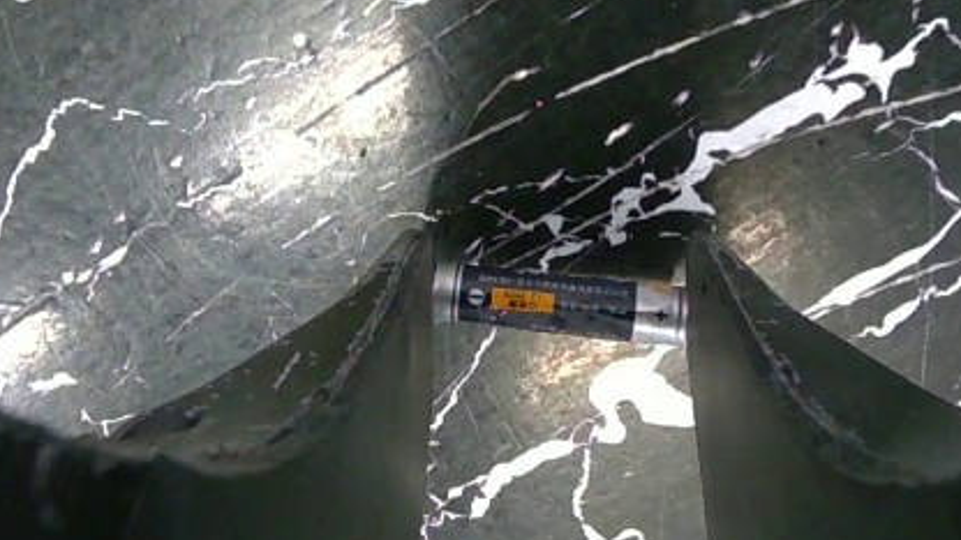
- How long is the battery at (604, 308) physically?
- ~3.1cm
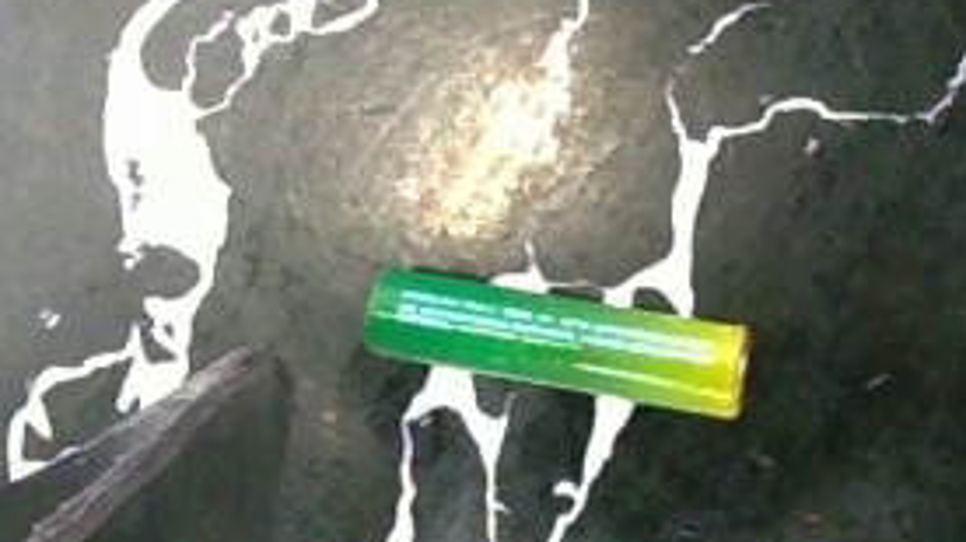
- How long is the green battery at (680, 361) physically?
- ~4.3cm
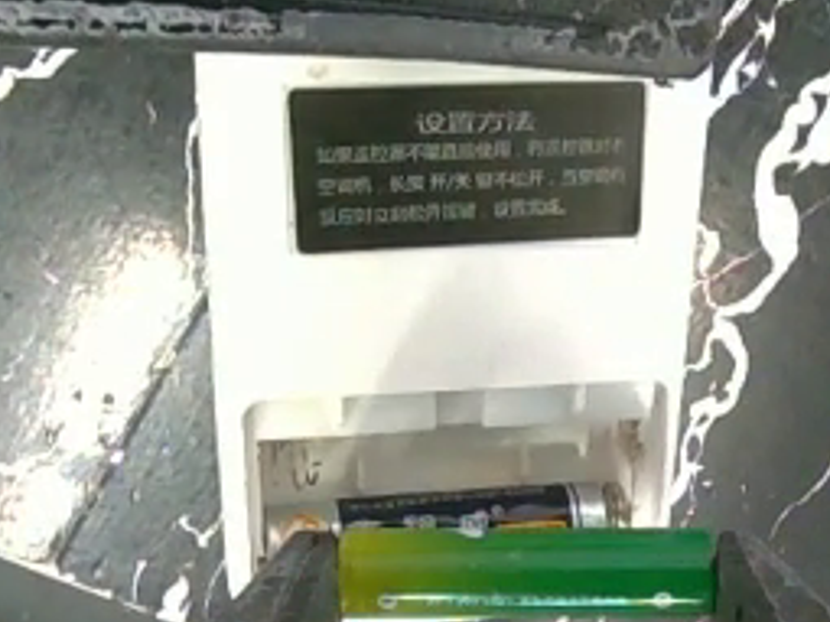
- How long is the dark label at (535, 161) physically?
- ~3.7cm
